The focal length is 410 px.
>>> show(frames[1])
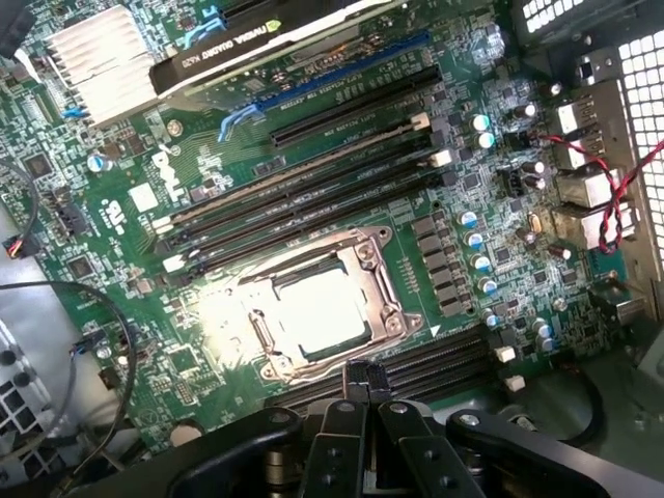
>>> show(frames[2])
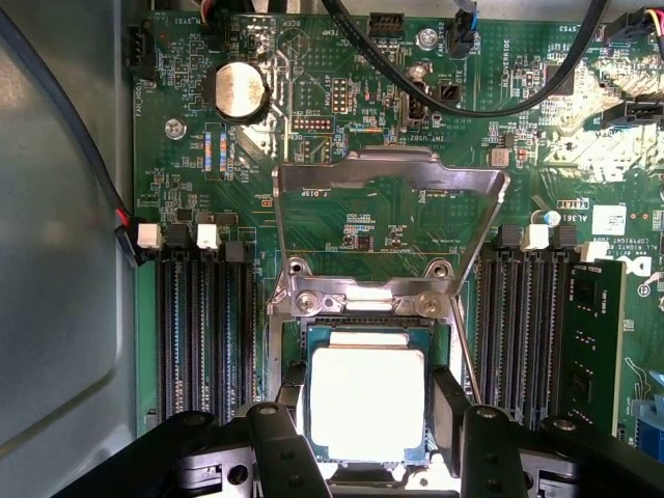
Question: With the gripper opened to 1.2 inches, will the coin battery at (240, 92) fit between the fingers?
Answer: yes

